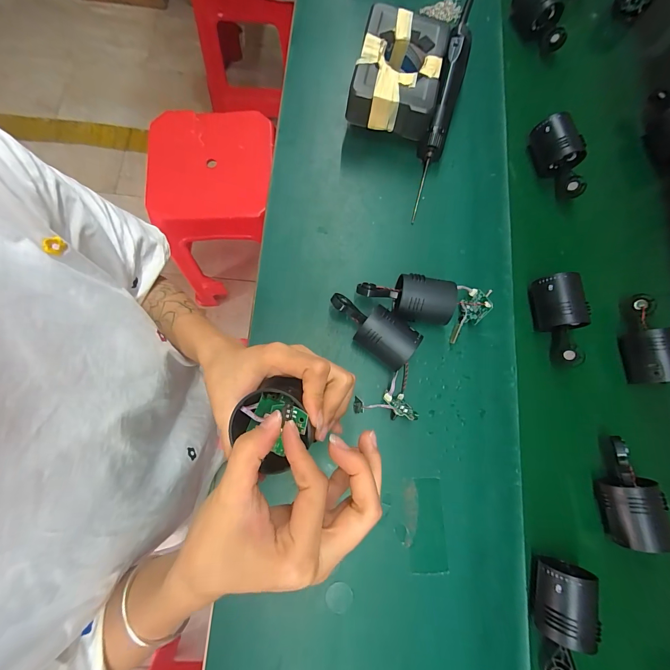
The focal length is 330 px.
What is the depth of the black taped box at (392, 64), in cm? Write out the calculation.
Opposite edges: (413, 11), (382, 131)
True size ≈ 17.0 cm
Apparent size = √((413 − 382)² + (131 − 11)²) = 124 px
Distance from the camera = focal length × true size ÷ apparent size = 330 × 17.0 ÷ 124 = 45.2 cm
